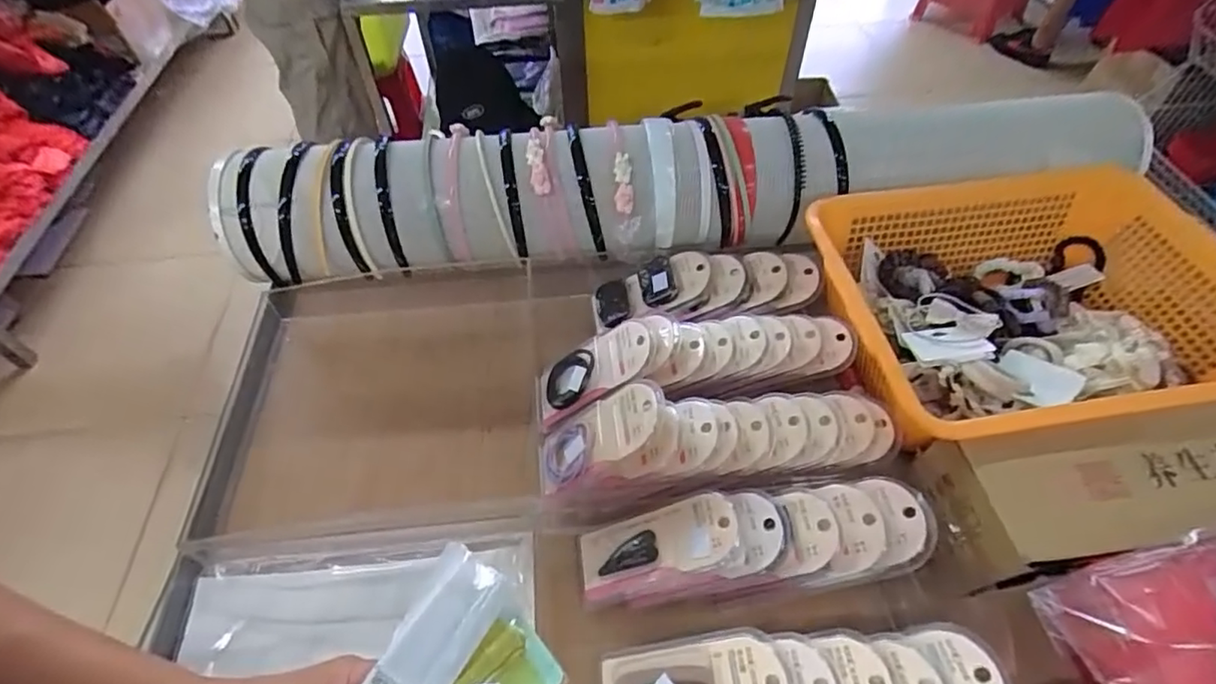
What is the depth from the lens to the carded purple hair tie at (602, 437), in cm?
51.3
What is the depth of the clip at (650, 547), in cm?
48.8
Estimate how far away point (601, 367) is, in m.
0.566
